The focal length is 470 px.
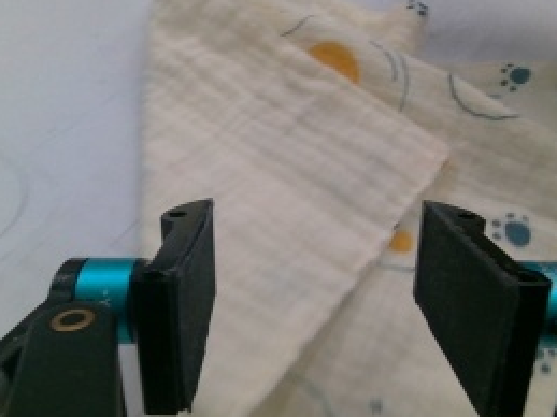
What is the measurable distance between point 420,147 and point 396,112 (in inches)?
0.88

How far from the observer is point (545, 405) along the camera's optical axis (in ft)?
0.446

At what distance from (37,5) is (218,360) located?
23.7 cm

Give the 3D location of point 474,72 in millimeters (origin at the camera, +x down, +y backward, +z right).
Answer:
(-76, -260, 108)

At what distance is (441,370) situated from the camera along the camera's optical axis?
15.0 centimetres

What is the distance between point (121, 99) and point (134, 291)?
169 millimetres

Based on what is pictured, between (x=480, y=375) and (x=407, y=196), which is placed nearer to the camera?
(x=480, y=375)

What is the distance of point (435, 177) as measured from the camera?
205mm

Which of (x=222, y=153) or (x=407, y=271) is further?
(x=222, y=153)

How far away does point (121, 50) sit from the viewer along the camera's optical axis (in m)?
0.245

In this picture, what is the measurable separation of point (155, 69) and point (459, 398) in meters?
0.197

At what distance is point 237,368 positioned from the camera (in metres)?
0.144

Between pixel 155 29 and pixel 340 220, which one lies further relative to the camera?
pixel 155 29

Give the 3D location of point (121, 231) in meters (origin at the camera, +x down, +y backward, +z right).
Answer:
(0.008, -0.173, -0.059)

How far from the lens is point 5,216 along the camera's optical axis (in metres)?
0.172

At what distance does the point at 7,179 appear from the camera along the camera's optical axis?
18.3cm

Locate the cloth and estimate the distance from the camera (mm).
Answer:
(297, 160), 205 mm

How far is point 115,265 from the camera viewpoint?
0.260ft
